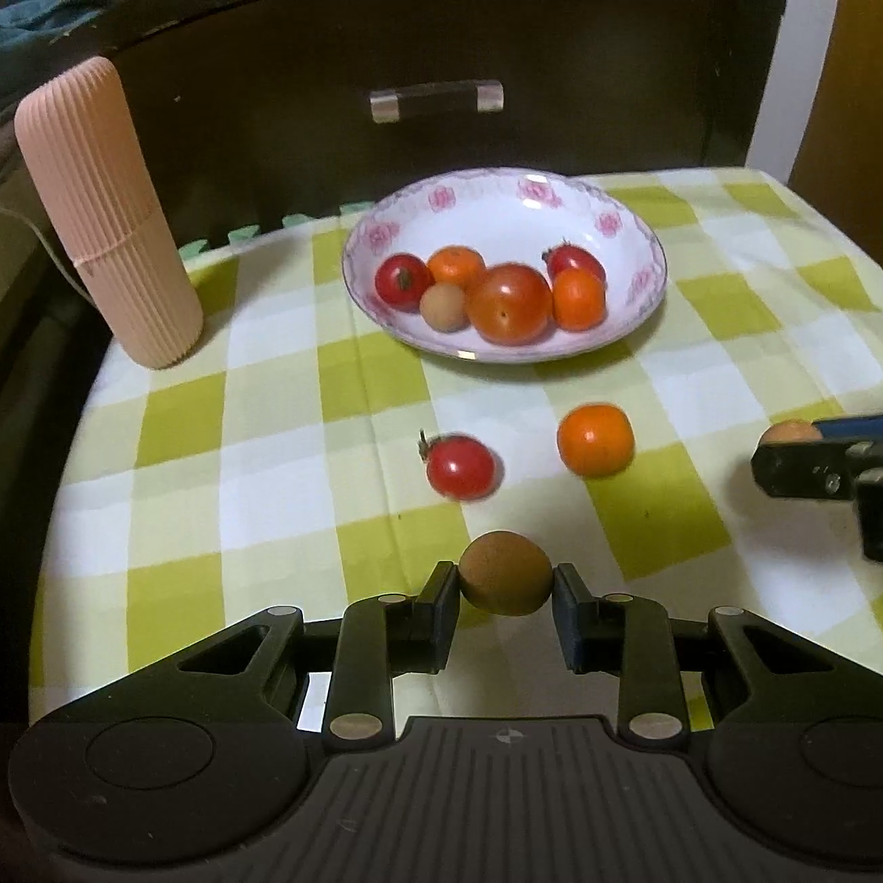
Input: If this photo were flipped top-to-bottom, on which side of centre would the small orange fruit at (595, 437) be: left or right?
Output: Right
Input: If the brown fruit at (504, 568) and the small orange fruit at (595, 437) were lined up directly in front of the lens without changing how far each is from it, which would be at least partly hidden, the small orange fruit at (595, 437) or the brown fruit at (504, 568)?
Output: The small orange fruit
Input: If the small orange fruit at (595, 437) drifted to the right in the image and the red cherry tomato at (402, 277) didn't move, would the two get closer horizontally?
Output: No
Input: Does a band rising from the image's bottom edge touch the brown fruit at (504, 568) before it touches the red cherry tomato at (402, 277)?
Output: Yes
